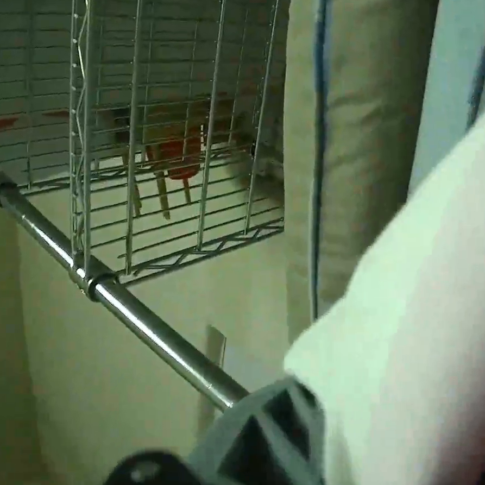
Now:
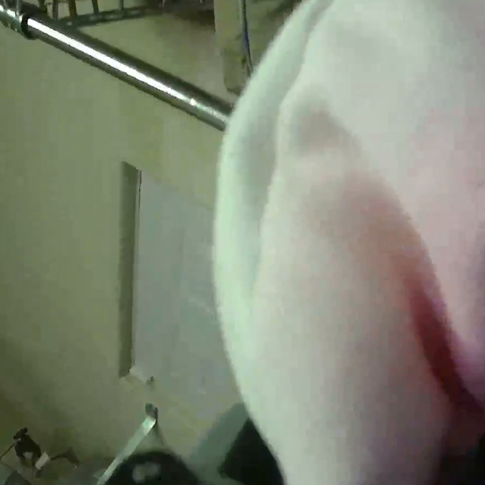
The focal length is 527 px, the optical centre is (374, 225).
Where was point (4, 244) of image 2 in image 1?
[91, 379]
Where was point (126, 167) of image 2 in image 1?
[212, 330]
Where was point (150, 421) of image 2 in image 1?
out of view
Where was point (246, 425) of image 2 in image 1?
on the gripper
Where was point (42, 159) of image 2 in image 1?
hidden
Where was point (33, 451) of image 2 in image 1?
out of view
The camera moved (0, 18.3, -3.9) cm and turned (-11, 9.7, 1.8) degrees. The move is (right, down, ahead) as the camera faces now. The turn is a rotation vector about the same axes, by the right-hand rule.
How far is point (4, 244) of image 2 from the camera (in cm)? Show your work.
In image 1: (91, 379)
Lens distortion: too large to triangulate
Estimated depth: about 171.5 cm
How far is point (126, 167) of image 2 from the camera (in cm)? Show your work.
In image 1: (212, 330)
Lens distortion: too large to triangulate
Estimated depth: about 129.9 cm
